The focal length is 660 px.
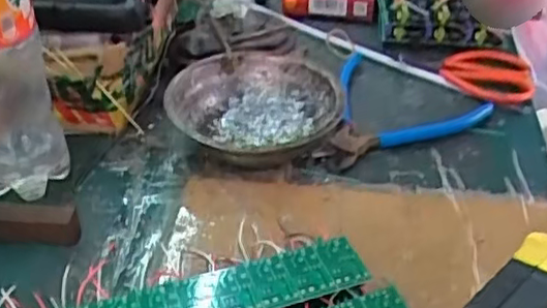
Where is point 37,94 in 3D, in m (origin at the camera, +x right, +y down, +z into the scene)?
(-0.158, -0.040, 0.444)

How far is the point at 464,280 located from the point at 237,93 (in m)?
0.239

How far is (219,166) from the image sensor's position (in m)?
0.491

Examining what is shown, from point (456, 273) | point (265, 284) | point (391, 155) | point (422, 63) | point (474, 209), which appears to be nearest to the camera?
point (265, 284)

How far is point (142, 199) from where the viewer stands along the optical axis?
1.500 feet

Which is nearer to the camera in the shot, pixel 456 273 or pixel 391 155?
pixel 456 273

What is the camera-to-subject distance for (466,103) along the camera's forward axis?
0.555m

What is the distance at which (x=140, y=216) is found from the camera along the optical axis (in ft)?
1.461

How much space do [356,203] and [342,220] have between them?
0.064 feet

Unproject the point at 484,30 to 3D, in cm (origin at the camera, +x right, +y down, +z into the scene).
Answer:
(18.8, -11.0, 60.8)

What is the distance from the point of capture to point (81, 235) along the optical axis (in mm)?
428

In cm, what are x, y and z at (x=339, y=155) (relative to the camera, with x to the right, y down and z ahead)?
(4.9, 0.2, 49.4)

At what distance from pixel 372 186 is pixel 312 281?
134 millimetres

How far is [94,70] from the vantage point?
48.1 cm

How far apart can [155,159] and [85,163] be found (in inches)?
2.06

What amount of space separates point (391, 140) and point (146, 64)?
0.660ft

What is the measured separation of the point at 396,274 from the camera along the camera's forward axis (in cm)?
40.5

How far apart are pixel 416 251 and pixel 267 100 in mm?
187

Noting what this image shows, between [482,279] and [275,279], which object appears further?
[482,279]

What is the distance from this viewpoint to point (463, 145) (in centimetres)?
51.2

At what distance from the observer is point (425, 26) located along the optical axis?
0.616 meters

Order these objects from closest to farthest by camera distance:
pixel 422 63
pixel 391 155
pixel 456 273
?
pixel 456 273, pixel 391 155, pixel 422 63

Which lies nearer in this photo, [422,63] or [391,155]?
[391,155]
